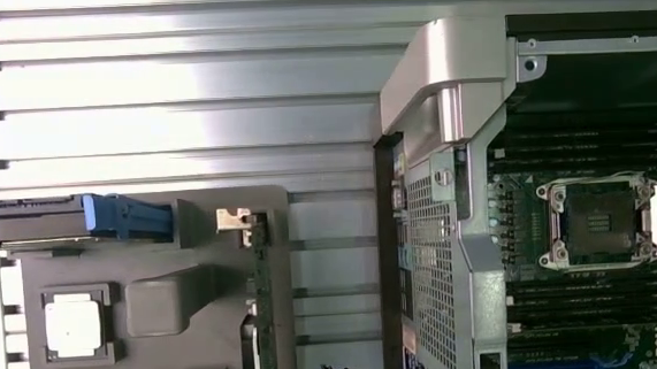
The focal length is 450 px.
> Measure how far the motherboard at [586, 187] and the CPU socket at [598, 215] are from each other. Answer in centimeters.
2.5
> Give me the width of the CPU socket, please. Answer in centimeters.
8.2
